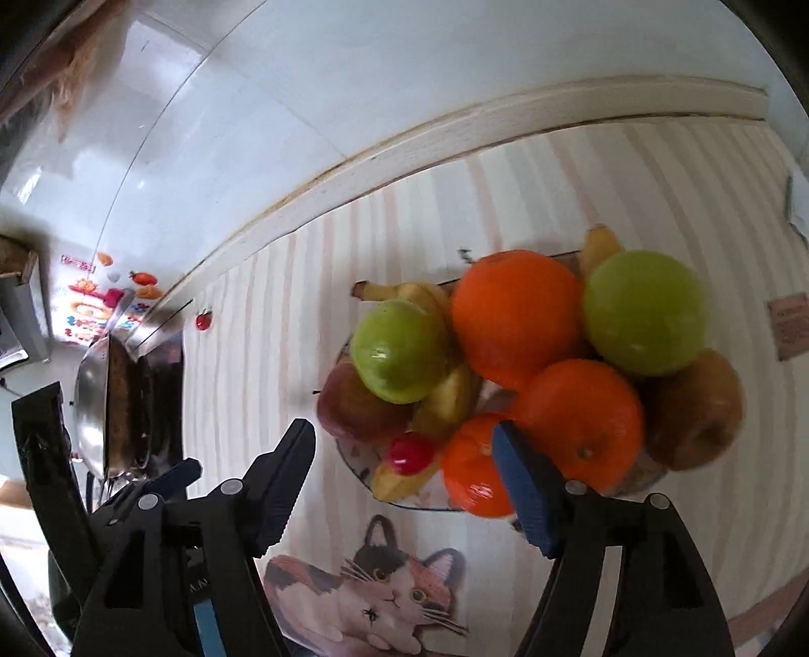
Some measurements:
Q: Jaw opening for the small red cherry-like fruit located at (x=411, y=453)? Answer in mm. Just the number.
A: 28
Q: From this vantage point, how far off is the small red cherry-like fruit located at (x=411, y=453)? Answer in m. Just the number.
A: 0.165
